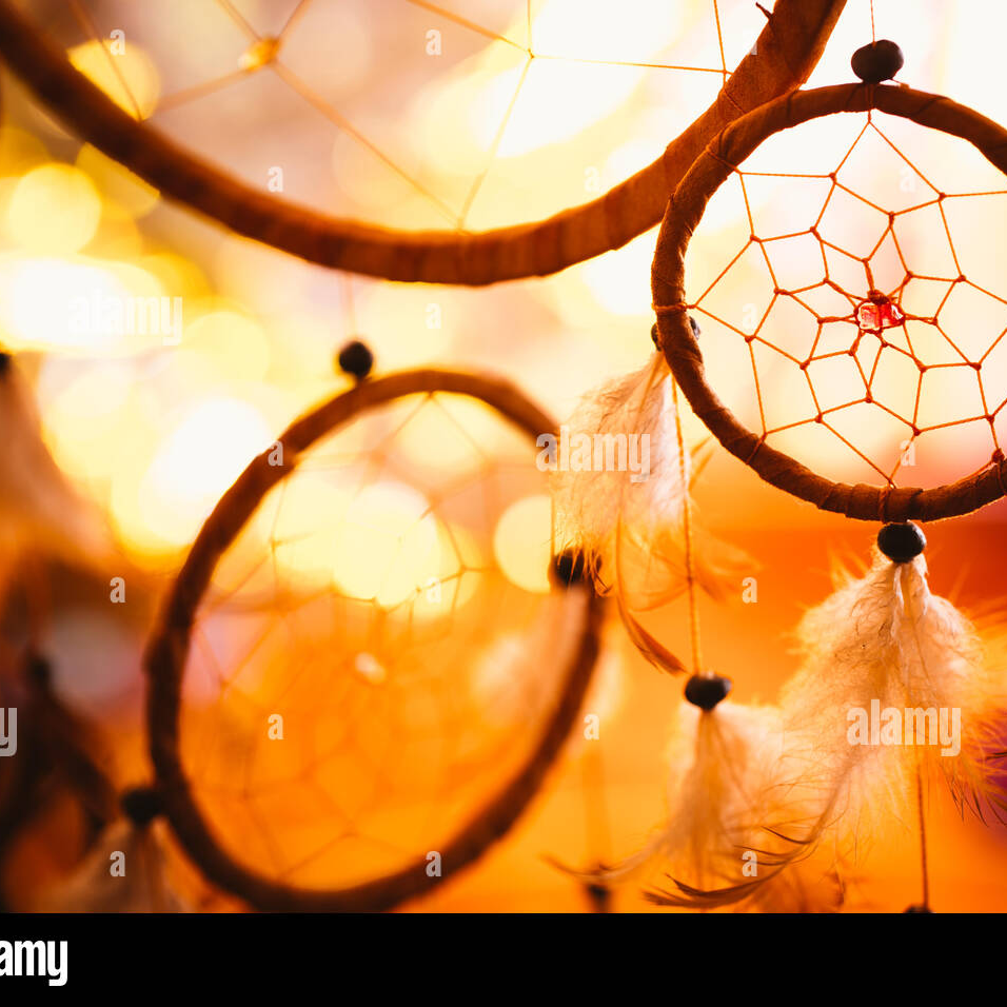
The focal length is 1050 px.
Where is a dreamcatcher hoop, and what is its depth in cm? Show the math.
Position in the image: (177, 657)
Edges: (288, 909), (399, 374)
Apparent span = √((399 - 288)² + (909 - 374)²) = 546 px
Physical span ≈ 8.9 cm
Depth = focal length · physical span / apparent span = 1050 · 8.9 / 546 = 17.1 cm
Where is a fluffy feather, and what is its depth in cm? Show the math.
Position in the image: (635, 505)
Edges: (611, 381), (674, 671)
Apparent span = √((674 - 611)² + (671 - 381)²) = 297 px
Physical span ≈ 4.1 cm
Depth = focal length · physical span / apparent span = 1050 · 4.1 / 297 = 14.5 cm
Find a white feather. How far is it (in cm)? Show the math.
Position in the image: (894, 674)
Edges: (856, 847), (911, 561)
Apparent span = √((911 - 856)² + (847 - 561)²) = 291 px
Physical span ≈ 3.8 cm
Depth = focal length · physical span / apparent span = 1050 · 3.8 / 291 = 13.7 cm
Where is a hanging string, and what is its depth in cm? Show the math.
Position in the image: (687, 534)
Edges: (673, 381), (697, 674)
Apparent span = √((697 - 673)² + (674 - 381)²) = 294 px
Physical span ≈ 4.3 cm
Depth = focal length · physical span / apparent span = 1050 · 4.3 / 294 = 15.4 cm
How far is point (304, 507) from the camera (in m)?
0.254
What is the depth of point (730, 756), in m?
0.152
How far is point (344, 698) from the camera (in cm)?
21.7
